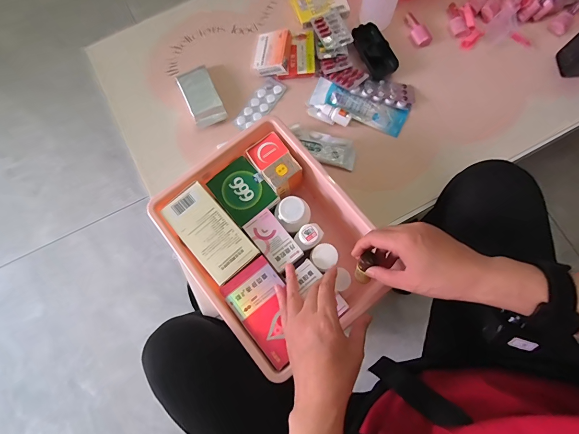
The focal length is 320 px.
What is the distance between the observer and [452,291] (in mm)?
326

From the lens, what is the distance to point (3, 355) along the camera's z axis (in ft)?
2.827

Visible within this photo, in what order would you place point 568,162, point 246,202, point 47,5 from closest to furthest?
point 246,202 → point 568,162 → point 47,5

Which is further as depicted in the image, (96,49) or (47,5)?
(47,5)

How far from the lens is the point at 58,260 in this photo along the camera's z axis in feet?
2.942

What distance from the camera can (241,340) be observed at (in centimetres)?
41.8

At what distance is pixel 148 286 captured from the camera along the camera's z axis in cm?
87.6

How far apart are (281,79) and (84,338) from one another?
32.17 inches

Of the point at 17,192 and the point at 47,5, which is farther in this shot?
the point at 47,5

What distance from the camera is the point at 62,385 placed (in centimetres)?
83.7

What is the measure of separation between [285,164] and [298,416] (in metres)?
0.316

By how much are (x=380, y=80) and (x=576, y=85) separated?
0.364m

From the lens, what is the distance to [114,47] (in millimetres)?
631

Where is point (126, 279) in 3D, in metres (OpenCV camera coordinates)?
(-0.444, 0.169, 0.882)

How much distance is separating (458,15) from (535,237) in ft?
1.501

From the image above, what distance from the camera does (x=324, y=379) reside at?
1.070 ft

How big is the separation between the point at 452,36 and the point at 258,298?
611 millimetres

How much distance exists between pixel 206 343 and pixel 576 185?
101.3 centimetres

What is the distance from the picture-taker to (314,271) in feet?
1.486

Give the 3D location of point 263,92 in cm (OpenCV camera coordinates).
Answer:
(-4.9, -23.6, 61.4)

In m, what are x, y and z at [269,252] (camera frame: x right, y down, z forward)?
(-0.028, 0.051, 0.459)

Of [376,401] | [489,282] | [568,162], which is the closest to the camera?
[489,282]

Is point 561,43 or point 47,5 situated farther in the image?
point 47,5
